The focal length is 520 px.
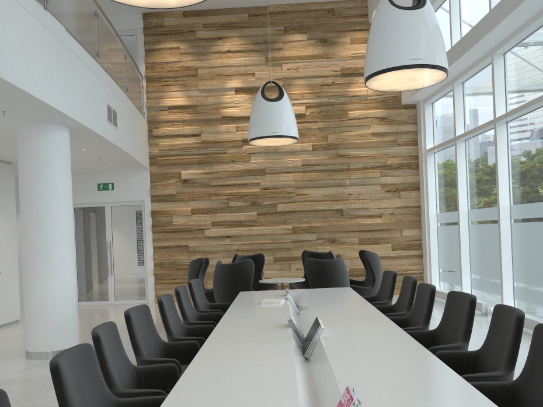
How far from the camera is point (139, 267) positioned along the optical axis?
475 inches

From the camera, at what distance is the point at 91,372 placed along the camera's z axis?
2731 millimetres

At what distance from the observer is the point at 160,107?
39.7ft

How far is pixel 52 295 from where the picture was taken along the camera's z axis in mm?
6749

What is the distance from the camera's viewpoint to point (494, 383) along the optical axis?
2.85 m

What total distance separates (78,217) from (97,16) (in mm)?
5438

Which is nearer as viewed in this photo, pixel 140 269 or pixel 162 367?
pixel 162 367

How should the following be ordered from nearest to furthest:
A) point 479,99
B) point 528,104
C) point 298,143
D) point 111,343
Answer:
point 111,343
point 528,104
point 479,99
point 298,143

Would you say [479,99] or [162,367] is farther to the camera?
[479,99]

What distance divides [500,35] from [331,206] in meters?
5.13

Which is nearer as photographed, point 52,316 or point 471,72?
point 52,316

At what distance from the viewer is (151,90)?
12.1m

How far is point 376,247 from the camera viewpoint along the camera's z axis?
457 inches

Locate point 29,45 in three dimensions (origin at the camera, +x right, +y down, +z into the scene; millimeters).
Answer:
(-2565, -1676, 5639)

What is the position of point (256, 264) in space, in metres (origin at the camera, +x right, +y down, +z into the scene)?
(-0.31, 1.22, 10.27)

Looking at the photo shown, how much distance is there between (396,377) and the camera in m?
2.66

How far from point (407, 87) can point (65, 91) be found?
413cm

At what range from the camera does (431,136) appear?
37.4 feet

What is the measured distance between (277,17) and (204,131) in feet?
10.1

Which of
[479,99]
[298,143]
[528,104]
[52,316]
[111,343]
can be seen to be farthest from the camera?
[298,143]

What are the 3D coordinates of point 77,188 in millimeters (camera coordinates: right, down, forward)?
(-4485, -339, 12114)

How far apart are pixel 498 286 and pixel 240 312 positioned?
5.38 meters

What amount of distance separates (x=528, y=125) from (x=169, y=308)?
5836mm
